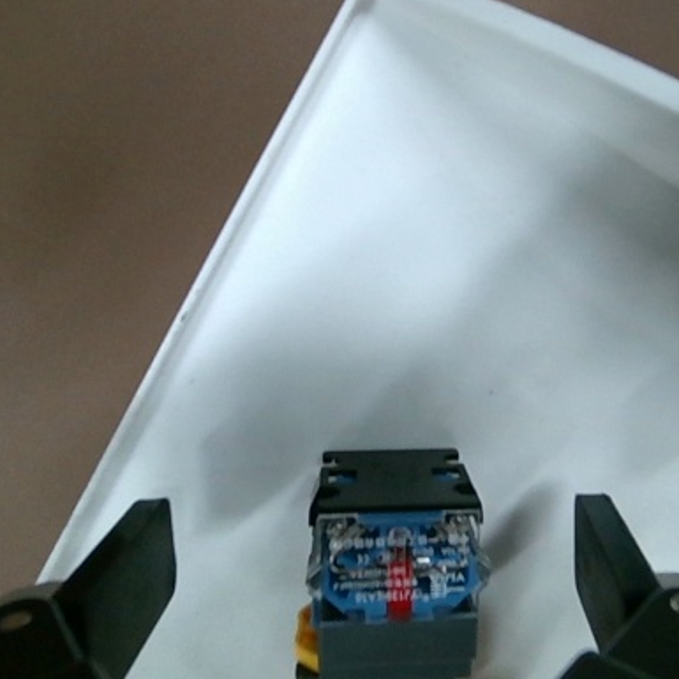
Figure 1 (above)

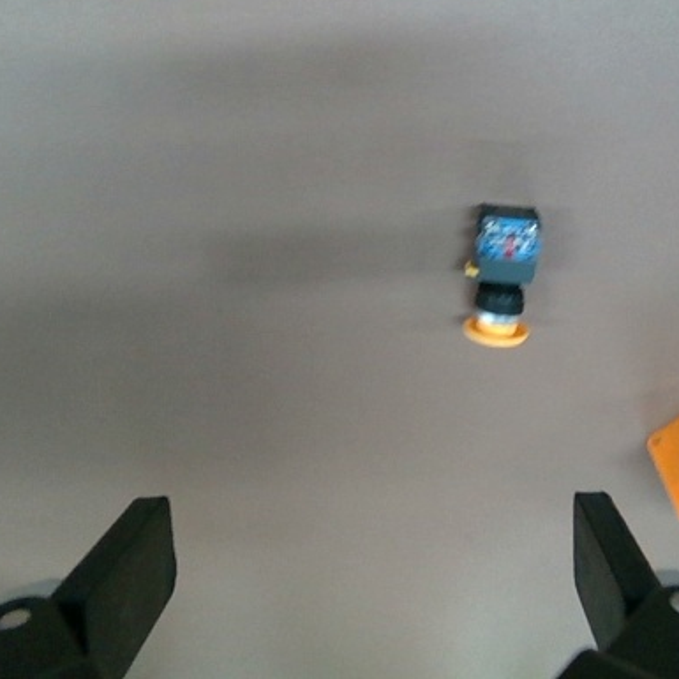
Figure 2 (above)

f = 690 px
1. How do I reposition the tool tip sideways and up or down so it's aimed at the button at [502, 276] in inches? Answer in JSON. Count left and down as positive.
{"left_in": -2.4, "down_in": -0.9}
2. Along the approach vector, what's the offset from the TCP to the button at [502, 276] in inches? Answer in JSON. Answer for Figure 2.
{"result_in": 8.9}
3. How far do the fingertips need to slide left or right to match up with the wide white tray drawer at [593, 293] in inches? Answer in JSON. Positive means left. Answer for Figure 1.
{"left_in": -2.1}
